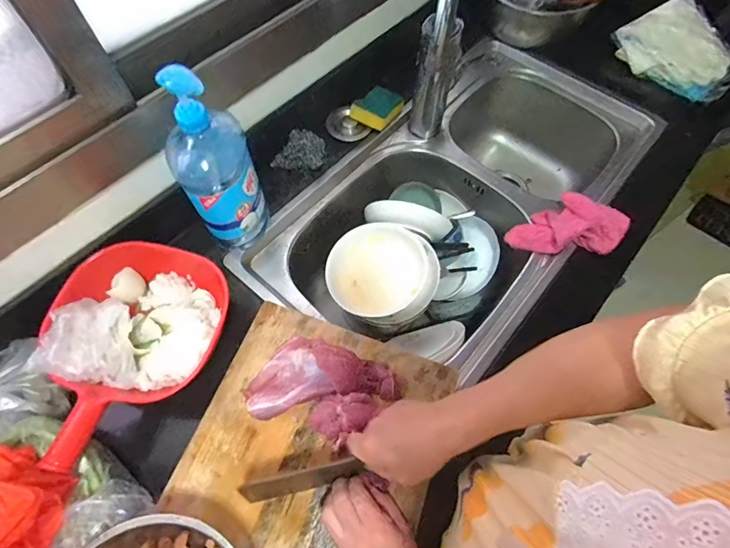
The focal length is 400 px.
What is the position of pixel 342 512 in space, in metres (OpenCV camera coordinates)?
(-0.023, 0.246, 0.417)

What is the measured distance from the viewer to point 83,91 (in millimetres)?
442

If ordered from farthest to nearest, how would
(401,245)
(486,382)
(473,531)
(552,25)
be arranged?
1. (552,25)
2. (401,245)
3. (486,382)
4. (473,531)

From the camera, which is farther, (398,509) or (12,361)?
(12,361)

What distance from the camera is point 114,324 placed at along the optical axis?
0.505 meters

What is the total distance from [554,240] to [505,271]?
122 mm

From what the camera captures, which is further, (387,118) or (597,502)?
(387,118)

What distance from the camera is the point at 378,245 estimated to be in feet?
2.351

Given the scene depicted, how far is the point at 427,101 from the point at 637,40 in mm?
464

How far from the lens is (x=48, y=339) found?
45.5 cm

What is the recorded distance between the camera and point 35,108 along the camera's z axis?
0.425m

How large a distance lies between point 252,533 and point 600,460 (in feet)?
1.265

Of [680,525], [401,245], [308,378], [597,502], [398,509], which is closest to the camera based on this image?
[680,525]

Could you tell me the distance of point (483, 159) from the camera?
3.308 ft

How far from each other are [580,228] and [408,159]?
1.177 ft

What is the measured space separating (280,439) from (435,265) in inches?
14.84

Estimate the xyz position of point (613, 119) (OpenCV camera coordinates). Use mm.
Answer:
(500, -311, 810)

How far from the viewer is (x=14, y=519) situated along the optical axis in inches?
13.50

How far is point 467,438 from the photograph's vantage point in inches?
14.74

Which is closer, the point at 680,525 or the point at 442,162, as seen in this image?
the point at 680,525

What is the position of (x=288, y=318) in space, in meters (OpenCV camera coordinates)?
(-0.109, 0.064, 0.576)

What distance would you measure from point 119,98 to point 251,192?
0.604ft

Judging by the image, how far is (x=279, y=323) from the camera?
569mm
